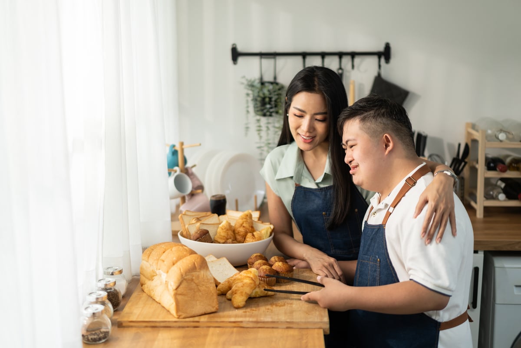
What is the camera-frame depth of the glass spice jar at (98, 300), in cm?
117.1
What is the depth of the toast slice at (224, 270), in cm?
148.0
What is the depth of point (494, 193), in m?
2.695
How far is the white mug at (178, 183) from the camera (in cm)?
226.4
